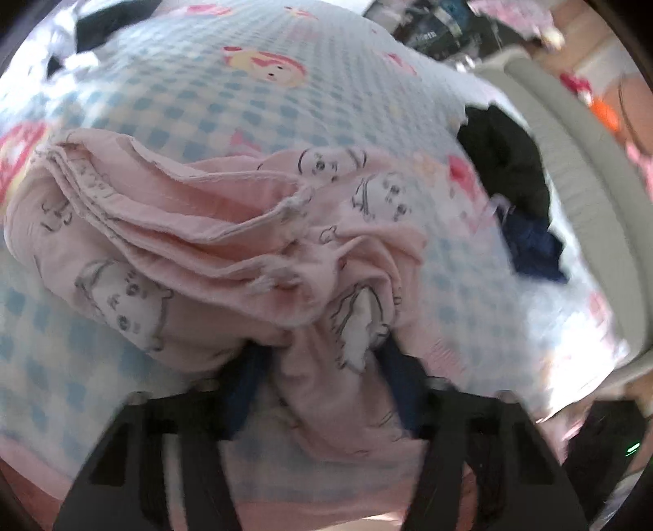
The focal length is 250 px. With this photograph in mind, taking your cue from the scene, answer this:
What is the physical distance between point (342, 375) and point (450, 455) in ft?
0.179

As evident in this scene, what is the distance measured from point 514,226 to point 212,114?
453 mm

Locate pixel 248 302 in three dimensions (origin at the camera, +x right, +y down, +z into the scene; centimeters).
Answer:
(-2.5, 1.1, 8.4)

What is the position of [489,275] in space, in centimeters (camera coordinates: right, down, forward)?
(20.5, 0.5, 25.5)

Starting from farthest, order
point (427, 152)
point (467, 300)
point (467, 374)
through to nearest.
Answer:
point (427, 152), point (467, 300), point (467, 374)

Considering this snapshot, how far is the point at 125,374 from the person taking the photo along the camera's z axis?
0.083 metres

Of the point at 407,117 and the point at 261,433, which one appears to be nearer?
the point at 261,433

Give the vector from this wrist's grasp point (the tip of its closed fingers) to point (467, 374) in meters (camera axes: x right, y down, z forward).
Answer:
(0.127, 0.055, 0.047)

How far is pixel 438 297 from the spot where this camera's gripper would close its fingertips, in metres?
0.118

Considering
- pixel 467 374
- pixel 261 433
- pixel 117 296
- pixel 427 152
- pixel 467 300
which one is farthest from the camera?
pixel 427 152

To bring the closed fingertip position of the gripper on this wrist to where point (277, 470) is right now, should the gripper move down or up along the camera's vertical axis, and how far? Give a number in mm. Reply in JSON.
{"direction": "down", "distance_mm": 71}

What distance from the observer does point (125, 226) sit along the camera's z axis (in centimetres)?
7.6

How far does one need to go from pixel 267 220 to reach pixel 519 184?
1.669 feet

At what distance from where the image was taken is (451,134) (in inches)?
17.73

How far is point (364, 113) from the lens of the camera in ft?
0.910

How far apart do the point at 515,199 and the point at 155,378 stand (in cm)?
55.5

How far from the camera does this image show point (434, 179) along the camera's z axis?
11.38 inches

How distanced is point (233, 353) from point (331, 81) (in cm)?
36.2

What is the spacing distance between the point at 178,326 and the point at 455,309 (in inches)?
8.20

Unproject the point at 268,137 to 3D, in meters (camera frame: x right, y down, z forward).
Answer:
(-0.041, -0.107, 0.178)

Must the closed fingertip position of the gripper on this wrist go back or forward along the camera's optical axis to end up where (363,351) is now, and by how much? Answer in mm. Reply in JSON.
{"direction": "back", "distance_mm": 35}

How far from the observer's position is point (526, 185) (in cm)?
35.4

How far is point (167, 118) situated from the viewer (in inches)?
5.53

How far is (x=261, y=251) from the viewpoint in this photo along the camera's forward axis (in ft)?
0.295

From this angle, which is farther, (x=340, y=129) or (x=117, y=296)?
(x=340, y=129)

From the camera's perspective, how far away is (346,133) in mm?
230

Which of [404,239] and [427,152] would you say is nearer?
[404,239]
